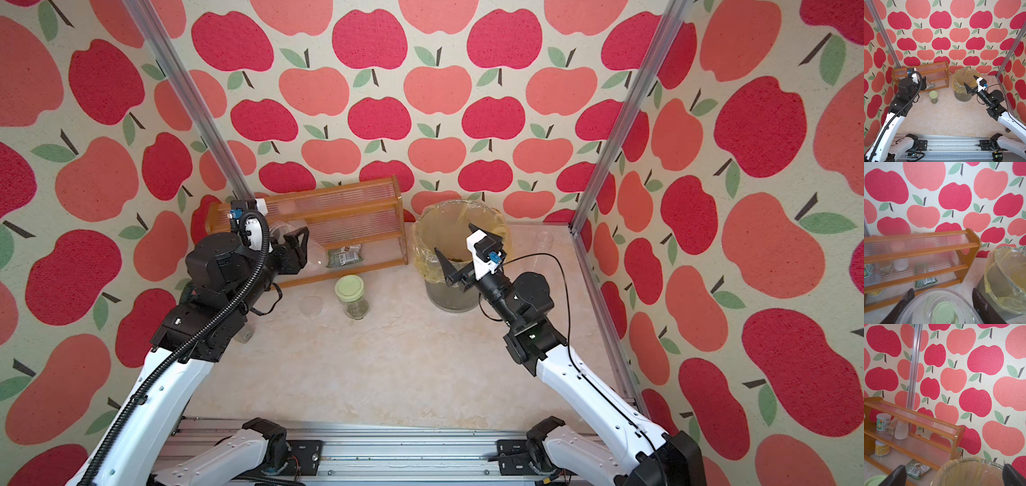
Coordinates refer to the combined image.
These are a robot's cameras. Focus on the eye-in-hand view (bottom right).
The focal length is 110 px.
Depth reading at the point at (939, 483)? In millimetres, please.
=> 223 millimeters
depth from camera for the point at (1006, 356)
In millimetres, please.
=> 503 millimeters
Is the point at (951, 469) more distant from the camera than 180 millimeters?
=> Yes
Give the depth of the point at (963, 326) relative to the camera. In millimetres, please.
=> 634 millimeters
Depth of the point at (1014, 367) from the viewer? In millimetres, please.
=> 482 millimeters
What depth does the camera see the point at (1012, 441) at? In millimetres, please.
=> 487 millimeters
